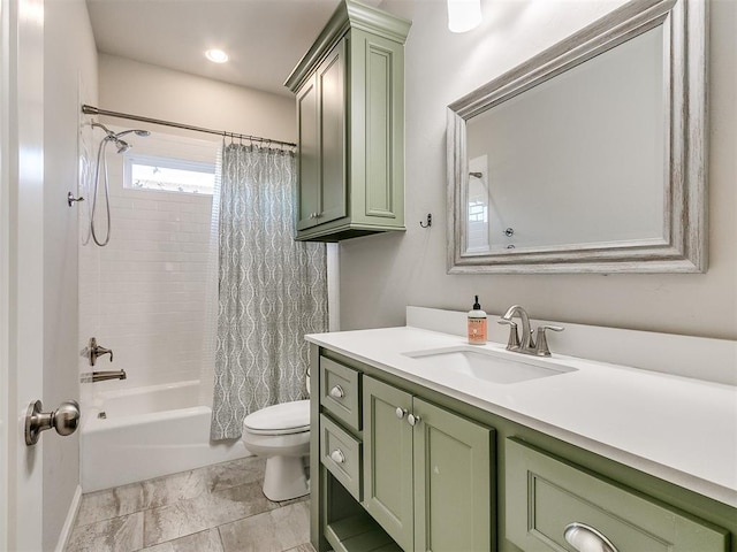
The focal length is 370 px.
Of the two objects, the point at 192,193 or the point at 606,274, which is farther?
the point at 192,193

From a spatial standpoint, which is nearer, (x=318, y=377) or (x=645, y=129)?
(x=645, y=129)

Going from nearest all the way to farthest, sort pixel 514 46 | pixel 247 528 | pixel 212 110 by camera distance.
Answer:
pixel 514 46
pixel 247 528
pixel 212 110

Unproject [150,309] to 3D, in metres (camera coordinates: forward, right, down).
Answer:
(2.88, -1.68, 0.26)

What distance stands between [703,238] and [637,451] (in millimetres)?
650

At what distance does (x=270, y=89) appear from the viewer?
3088mm

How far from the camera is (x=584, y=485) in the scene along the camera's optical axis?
2.00 ft

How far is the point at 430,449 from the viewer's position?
0.96m

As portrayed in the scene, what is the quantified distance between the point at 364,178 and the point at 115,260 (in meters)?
2.08

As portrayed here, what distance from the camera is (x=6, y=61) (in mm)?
517

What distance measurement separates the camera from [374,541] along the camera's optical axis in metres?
1.48

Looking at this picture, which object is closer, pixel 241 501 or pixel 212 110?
pixel 241 501

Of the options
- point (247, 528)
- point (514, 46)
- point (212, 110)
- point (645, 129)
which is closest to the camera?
point (645, 129)

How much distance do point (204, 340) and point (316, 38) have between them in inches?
78.9

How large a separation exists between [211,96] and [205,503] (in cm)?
281

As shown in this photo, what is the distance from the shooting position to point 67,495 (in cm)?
172

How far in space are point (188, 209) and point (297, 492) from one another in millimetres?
2252

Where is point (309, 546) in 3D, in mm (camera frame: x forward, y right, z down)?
(1639, -260, 1189)

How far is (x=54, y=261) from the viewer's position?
1532 mm

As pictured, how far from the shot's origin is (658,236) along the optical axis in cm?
98

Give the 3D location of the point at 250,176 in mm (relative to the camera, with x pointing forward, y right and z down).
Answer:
(2496, -788, -665)

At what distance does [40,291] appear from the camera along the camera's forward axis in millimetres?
669

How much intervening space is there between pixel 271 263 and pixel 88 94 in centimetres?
147
